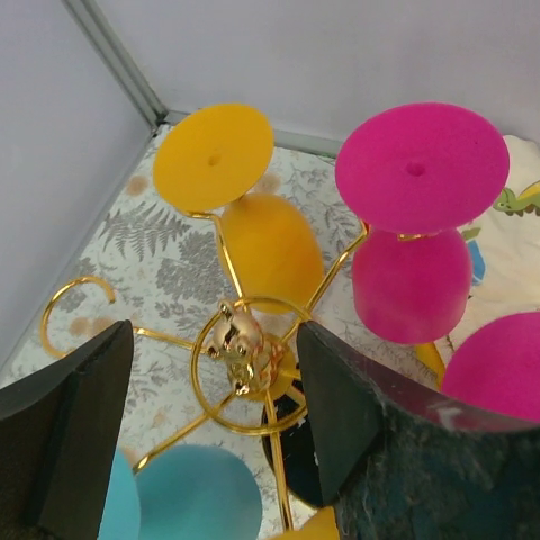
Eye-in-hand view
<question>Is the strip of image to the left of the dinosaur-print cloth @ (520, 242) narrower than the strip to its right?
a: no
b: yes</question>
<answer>a: no</answer>
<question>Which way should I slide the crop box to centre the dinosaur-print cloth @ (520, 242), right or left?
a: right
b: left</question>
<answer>a: right</answer>
